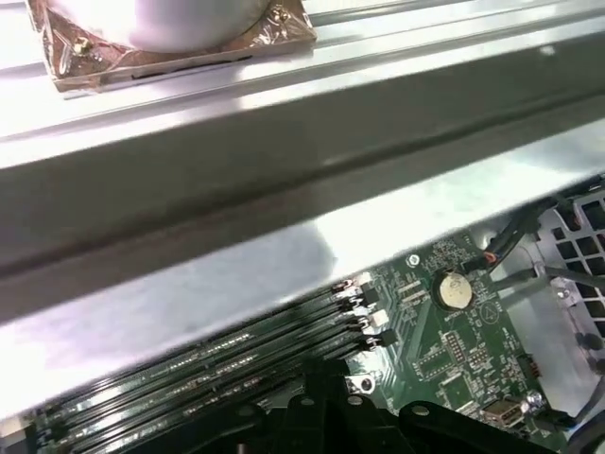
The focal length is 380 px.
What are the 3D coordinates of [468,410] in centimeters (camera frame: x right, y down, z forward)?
(8.8, 9.4, 19.6)

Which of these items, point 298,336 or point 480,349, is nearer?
point 298,336

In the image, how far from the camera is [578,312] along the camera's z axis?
0.241m

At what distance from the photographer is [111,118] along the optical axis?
207 millimetres

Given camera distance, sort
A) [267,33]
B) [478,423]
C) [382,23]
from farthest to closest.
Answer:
[382,23]
[267,33]
[478,423]

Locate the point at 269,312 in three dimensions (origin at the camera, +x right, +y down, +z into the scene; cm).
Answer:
(-1.6, 3.9, 18.1)

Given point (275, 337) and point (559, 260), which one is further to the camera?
point (559, 260)

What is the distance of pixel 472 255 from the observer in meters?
0.218

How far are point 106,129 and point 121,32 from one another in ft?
0.178

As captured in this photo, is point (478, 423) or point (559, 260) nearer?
point (478, 423)

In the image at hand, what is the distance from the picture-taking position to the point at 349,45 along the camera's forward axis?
0.814 ft

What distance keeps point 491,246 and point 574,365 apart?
93 mm

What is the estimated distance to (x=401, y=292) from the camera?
20.2 centimetres

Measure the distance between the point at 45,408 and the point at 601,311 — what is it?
301 millimetres

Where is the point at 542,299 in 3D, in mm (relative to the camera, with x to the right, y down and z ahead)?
(156, 44, 240)

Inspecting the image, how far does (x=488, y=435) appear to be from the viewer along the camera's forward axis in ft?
0.314

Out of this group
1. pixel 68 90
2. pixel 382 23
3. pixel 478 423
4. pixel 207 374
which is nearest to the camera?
pixel 478 423

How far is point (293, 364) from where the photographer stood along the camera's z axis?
17.8 centimetres

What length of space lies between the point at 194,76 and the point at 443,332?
0.207 meters

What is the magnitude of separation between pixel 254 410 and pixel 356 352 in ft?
0.289

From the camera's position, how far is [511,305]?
0.235 metres

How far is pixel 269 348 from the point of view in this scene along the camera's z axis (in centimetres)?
17.7

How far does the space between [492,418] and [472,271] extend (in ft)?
0.254
